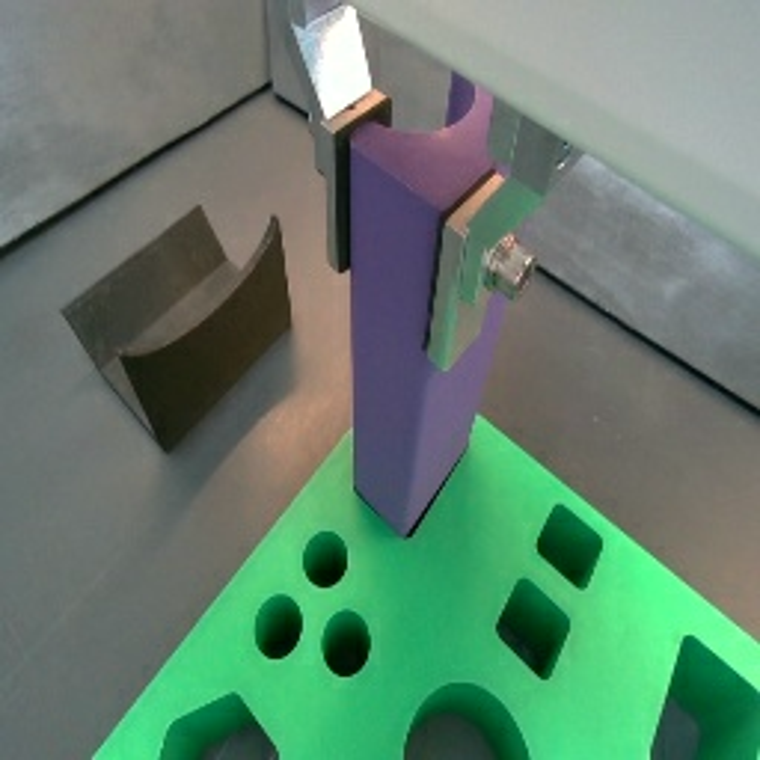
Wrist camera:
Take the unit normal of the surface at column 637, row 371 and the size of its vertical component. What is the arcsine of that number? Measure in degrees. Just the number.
90
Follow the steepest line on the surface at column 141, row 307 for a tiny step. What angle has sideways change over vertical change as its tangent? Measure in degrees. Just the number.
36
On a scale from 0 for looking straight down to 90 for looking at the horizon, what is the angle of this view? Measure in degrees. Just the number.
39
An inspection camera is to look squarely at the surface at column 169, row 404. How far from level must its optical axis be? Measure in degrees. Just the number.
1
